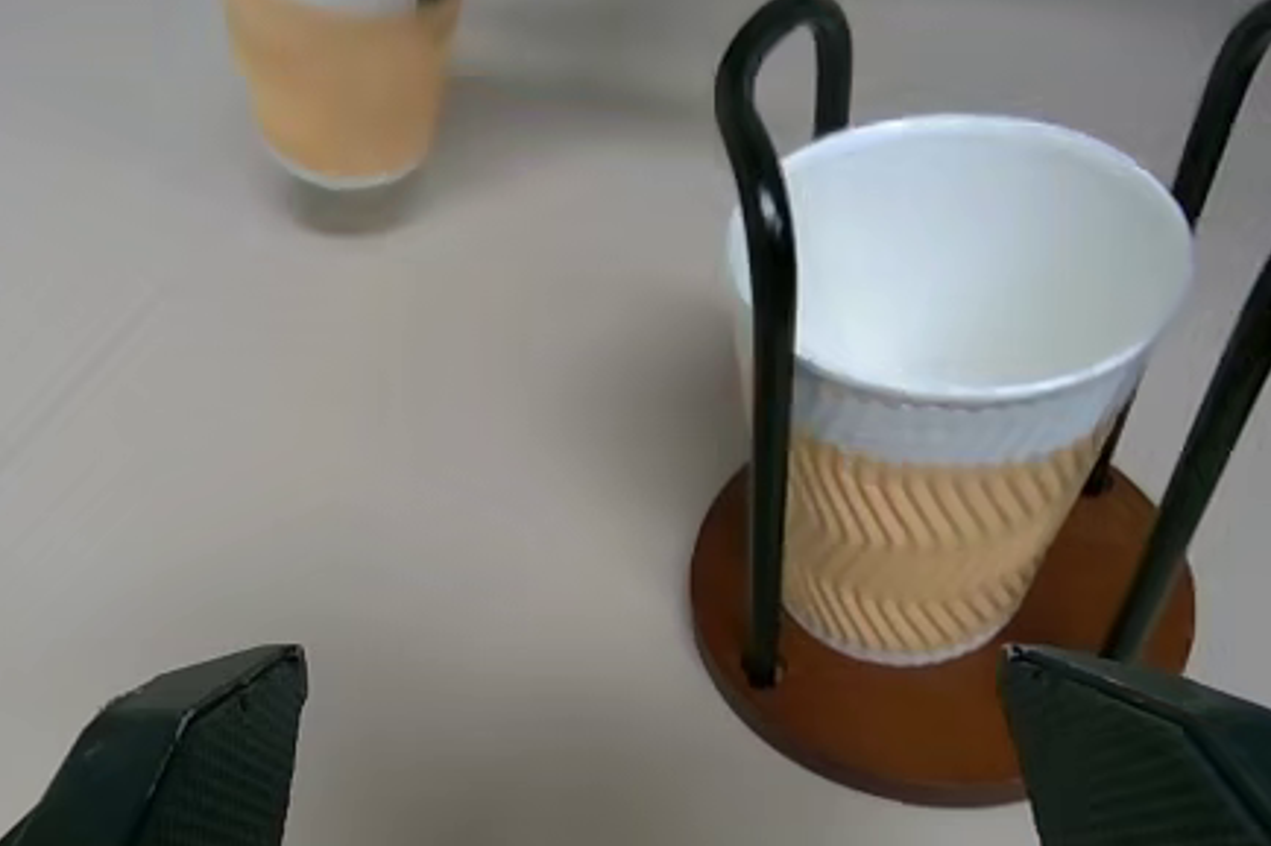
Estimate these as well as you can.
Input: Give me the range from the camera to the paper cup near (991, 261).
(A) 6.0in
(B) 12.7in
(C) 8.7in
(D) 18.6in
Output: (C)
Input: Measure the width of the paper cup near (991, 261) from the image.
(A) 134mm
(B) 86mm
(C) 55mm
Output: (C)
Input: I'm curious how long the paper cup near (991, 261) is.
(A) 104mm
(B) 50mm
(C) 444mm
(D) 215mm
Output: (A)
